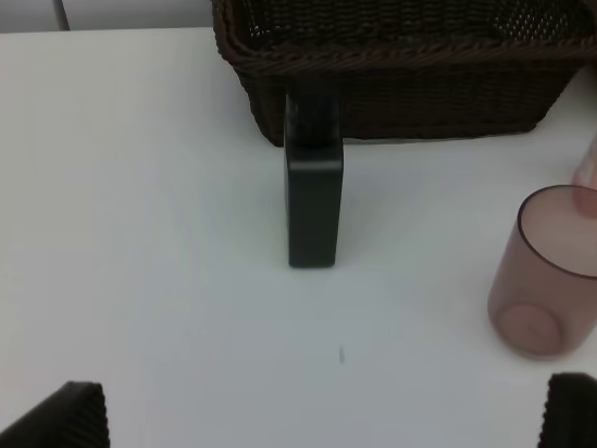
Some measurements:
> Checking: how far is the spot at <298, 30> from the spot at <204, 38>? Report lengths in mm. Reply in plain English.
My estimate is 91 millimeters.
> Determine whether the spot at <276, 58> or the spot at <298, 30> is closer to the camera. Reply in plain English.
The spot at <276, 58>.
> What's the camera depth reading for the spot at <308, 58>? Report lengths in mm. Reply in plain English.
460 millimeters from the camera.
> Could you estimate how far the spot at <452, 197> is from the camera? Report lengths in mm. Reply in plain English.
Approximately 514 millimeters.
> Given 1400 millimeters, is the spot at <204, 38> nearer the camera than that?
yes
